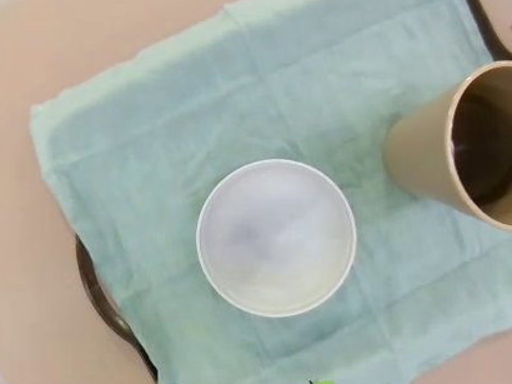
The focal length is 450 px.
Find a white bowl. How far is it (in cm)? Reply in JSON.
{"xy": [275, 238], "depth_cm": 35.5}
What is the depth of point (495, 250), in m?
0.37
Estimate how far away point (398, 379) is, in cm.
40.0
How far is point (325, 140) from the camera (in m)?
0.35
